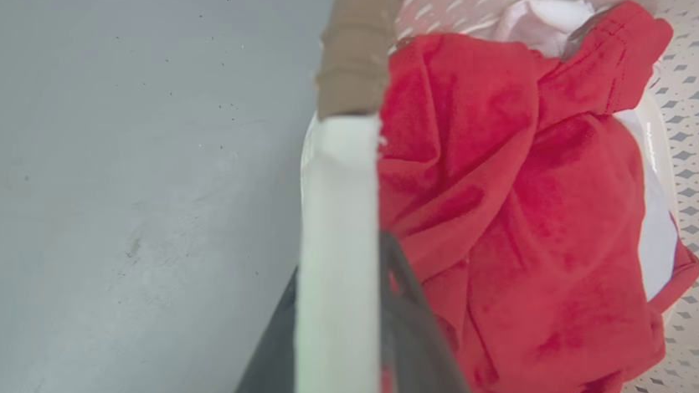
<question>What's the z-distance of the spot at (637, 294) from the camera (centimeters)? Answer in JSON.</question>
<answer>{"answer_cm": 19.4}</answer>
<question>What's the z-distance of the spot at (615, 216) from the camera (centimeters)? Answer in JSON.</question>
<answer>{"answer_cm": 18.5}</answer>
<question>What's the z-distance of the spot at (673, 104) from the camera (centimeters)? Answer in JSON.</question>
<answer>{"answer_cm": 27.2}</answer>
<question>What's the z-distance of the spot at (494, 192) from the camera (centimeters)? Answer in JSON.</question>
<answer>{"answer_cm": 16.2}</answer>
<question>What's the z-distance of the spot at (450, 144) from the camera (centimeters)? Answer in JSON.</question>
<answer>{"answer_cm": 17.3}</answer>
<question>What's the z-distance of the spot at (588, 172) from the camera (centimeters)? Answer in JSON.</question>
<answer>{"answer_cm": 18.1}</answer>
